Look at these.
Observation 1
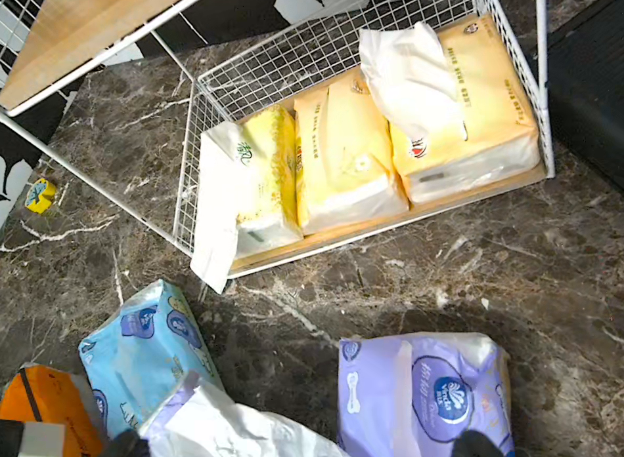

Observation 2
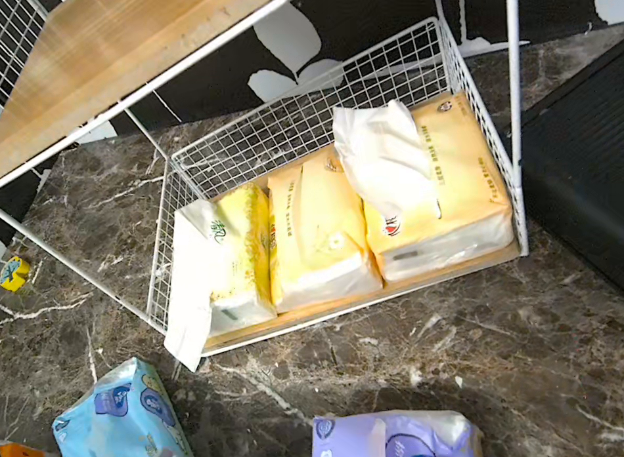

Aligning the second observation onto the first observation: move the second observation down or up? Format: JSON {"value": "up"}
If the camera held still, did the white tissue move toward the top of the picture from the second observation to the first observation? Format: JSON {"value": "yes"}
